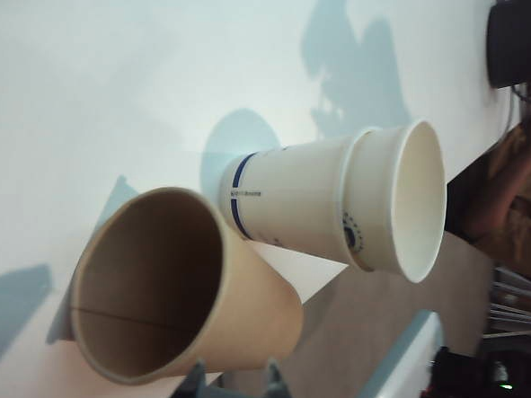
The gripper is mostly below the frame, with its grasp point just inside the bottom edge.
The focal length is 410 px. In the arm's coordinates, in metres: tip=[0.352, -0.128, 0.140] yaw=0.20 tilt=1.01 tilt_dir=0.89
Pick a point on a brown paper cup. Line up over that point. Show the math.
Brown paper cup: at (171, 292)
Going straight down, the gripper lands at: (36, 316)
Gap right in the picture ≈ 0.062 m
Gap up in the picture ≈ 0.005 m
Picture right, in the arm's axes = (cos(yaw), sin(yaw)) = (cos(0.20), sin(0.20)) = (0.980, 0.199)
Picture up, in the arm's axes = (-sin(yaw), cos(yaw)) = (-0.199, 0.980)
Move = gap right × picture right + gap up × picture up = 0.062 × (0.980, 0.199) + 0.005 × (-0.199, 0.980) = (0.060, 0.017) m
New position = tip + move = (0.352, -0.128) + (0.060, 0.017) = (0.412, -0.111) m
Distance to move = √(0.060² + 0.017²) = 0.062 m
Lined up to begin with (within 0.02 m)? 0.062 ≥ 0.02, so no
